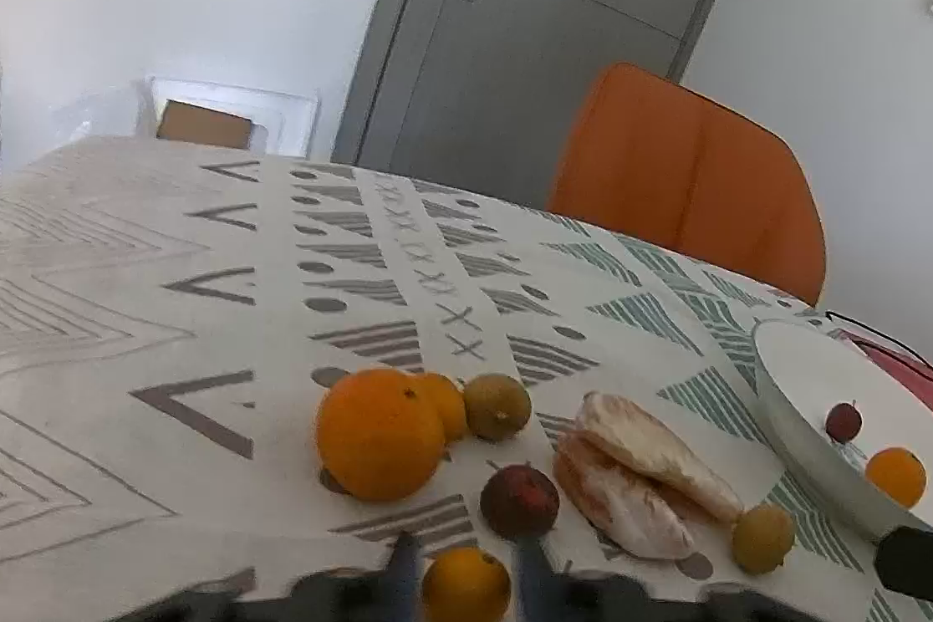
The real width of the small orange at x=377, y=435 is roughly 37mm.
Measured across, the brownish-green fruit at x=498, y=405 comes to 24mm.
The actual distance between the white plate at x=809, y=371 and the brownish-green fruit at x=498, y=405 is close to 255mm.
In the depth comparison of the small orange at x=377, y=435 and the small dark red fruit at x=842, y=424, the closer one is the small orange.
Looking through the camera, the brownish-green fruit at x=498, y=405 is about 229mm away.
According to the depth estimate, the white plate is 368mm from the camera.
